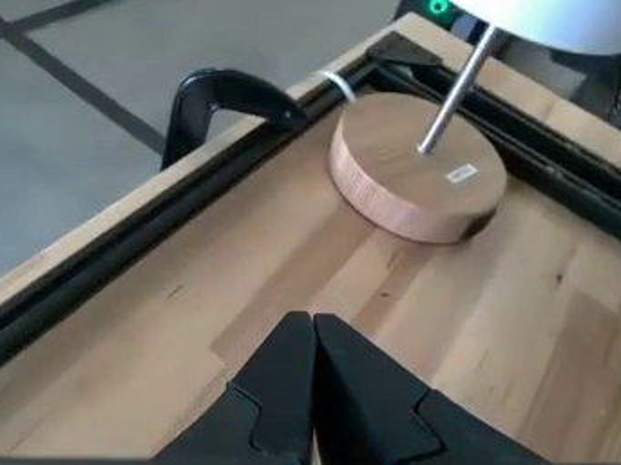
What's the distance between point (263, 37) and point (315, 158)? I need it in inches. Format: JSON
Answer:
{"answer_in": 69.8}
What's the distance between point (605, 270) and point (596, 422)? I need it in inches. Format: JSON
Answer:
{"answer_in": 5.9}
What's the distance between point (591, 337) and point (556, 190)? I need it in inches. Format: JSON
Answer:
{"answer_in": 5.7}
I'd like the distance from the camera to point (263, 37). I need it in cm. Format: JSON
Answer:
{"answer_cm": 210.9}
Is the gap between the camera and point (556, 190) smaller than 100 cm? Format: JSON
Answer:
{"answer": true}
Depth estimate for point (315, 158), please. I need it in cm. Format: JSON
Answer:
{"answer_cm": 46.8}
